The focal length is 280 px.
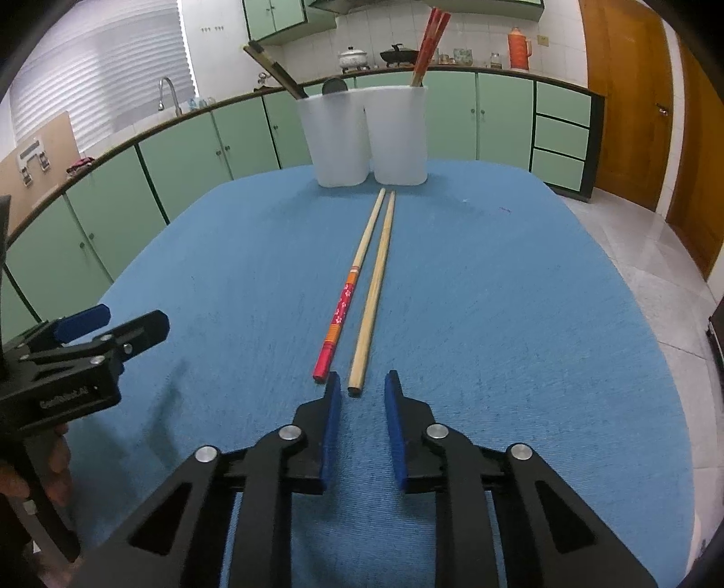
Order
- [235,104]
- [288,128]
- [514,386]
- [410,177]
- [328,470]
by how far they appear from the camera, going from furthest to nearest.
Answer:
[288,128], [235,104], [410,177], [514,386], [328,470]

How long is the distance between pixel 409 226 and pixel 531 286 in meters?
0.118

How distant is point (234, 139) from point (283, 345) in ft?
5.739

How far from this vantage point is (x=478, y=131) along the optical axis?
1.419 m

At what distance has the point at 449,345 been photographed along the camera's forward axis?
14.4 centimetres

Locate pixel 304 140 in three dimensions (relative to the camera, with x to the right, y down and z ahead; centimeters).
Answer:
(-46.7, -135.0, 191.6)

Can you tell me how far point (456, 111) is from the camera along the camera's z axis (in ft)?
4.520

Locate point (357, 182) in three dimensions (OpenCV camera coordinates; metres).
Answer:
(-0.006, -0.158, 0.328)

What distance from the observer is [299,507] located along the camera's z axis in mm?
93

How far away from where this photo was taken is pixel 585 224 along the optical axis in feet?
3.751

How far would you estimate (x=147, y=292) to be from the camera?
0.758 feet

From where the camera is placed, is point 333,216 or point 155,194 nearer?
point 333,216

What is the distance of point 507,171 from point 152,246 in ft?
1.784

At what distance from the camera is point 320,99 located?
24.2 centimetres

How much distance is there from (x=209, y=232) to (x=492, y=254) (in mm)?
314

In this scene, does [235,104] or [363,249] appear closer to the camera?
[363,249]

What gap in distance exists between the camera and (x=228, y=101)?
1.188 metres
